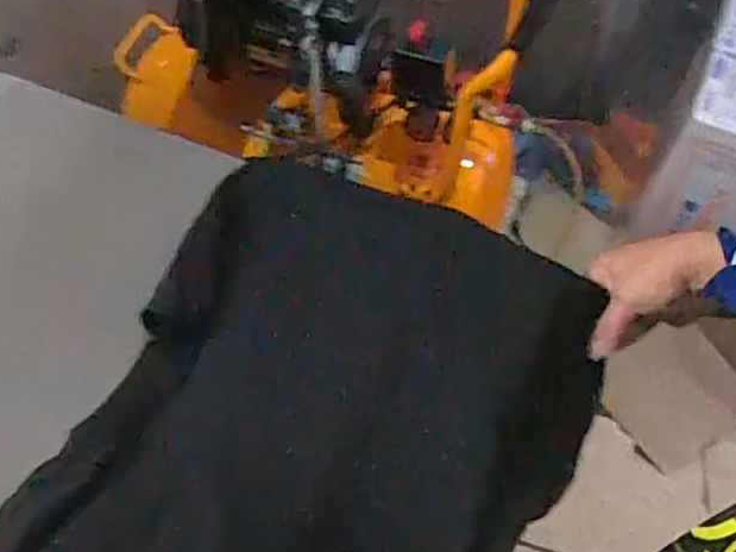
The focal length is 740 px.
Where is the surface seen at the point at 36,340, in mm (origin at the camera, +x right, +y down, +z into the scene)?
(-324, 63, 728)

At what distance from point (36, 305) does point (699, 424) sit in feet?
4.05

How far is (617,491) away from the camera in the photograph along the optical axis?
4.602ft

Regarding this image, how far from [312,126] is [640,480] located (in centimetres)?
92.4

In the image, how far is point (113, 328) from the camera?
0.74m

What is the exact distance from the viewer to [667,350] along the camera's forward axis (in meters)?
1.41

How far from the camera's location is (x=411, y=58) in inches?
40.94

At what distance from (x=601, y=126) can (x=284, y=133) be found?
82.8cm

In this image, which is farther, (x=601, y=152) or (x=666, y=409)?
(x=601, y=152)

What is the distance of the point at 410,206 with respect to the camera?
0.63m

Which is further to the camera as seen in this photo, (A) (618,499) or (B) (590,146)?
(B) (590,146)

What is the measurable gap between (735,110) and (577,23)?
0.46 m

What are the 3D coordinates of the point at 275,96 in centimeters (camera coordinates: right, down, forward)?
(-13.7, -26.6, 109.1)

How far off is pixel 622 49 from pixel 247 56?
2.876ft

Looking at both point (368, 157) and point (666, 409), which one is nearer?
point (368, 157)

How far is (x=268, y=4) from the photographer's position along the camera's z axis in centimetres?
96.6

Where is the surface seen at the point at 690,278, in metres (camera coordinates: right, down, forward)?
(0.258, 0.002, 0.581)

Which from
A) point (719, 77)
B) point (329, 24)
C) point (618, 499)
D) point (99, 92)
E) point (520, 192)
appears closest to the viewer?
point (329, 24)

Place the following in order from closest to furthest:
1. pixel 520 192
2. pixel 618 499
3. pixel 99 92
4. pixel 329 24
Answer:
pixel 329 24
pixel 99 92
pixel 618 499
pixel 520 192

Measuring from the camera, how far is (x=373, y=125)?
3.620ft

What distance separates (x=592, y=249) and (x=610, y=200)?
0.13 metres

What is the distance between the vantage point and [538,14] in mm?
984

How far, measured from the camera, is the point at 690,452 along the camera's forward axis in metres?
1.43
